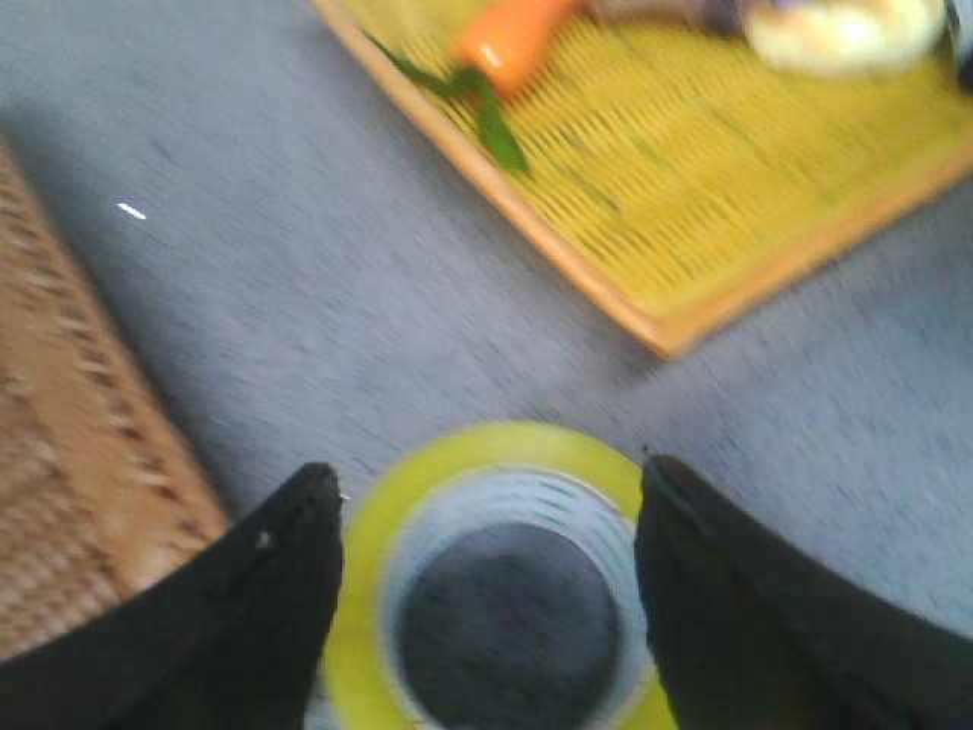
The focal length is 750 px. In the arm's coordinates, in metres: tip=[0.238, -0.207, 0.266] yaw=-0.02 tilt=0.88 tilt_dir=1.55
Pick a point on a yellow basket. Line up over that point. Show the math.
Yellow basket: pixel (697, 175)
Where the gripper would land: (466, 667)
Gap right in the image ≈ 0.104 m
Gap up in the image ≈ 0.220 m
Image right, in the arm's axes = (cos(yaw), sin(yaw)) = (cos(-0.02), sin(-0.02)) = (1.000, -0.020)
Image up, in the arm's axes = (-sin(yaw), cos(yaw)) = (0.020, 1.000)
Move = gap right × image right + gap up × image up = 0.104 × (1.000, -0.020) + 0.220 × (0.020, 1.000) = (0.108, 0.218) m
Target = tip + move = (0.238, -0.207) + (0.108, 0.218) = (0.346, 0.011) m
Length of the move = √(0.108² + 0.218²) = 0.243 m
Already lined up (within 0.02 m)? 0.243 ≥ 0.02, so no
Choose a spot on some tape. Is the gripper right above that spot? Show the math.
Tape: pixel (397, 528)
Where the gripper would land: (466, 667)
Gap right in the image ≈ -0.024 m
Gap up in the image ≈ 0.035 m
Image right, in the arm's axes = (cos(yaw), sin(yaw)) = (cos(-0.02), sin(-0.02)) = (1.000, -0.020)
Image up, in the arm's axes = (-sin(yaw), cos(yaw)) = (0.020, 1.000)
Move = gap right × image right + gap up × image up = -0.024 × (1.000, -0.020) + 0.035 × (0.020, 1.000) = (-0.023, 0.035) m
Target = tip + move = (0.238, -0.207) + (-0.023, 0.035) = (0.215, -0.172) m
Length of the move = √((-0.023)² + 0.035²) = 0.042 m
Lined up (within 0.02 m)? 0.042 ≥ 0.02, so no
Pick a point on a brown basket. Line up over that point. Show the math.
Brown basket: pixel (110, 505)
Where the gripper would land: (466, 667)
Gap right in the image ≈ -0.118 m
Gap up in the image ≈ 0.044 m
Image right, in the arm's axes = (cos(yaw), sin(yaw)) = (cos(-0.02), sin(-0.02)) = (1.000, -0.020)
Image up, in the arm's axes = (-sin(yaw), cos(yaw)) = (0.020, 1.000)
Move = gap right × image right + gap up × image up = -0.118 × (1.000, -0.020) + 0.044 × (0.020, 1.000) = (-0.117, 0.046) m
Target = tip + move = (0.238, -0.207) + (-0.117, 0.046) = (0.121, -0.161) m
Length of the move = √((-0.117)² + 0.046²) = 0.126 m
Already lined up (within 0.02 m)? 0.126 ≥ 0.02, so no
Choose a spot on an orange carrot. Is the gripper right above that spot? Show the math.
Orange carrot: pixel (508, 38)
Where the gripper would land: (466, 667)
Gap right in the image ≈ 0.010 m
Gap up in the image ≈ 0.275 m
Image right, in the arm's axes = (cos(yaw), sin(yaw)) = (cos(-0.02), sin(-0.02)) = (1.000, -0.020)
Image up, in the arm's axes = (-sin(yaw), cos(yaw)) = (0.020, 1.000)
Move = gap right × image right + gap up × image up = 0.010 × (1.000, -0.020) + 0.275 × (0.020, 1.000) = (0.015, 0.275) m
Target = tip + move = (0.238, -0.207) + (0.015, 0.275) = (0.253, 0.068) m
Length of the move = √(0.015² + 0.275²) = 0.275 m
Lined up (within 0.02 m)? 0.275 ≥ 0.02, so no
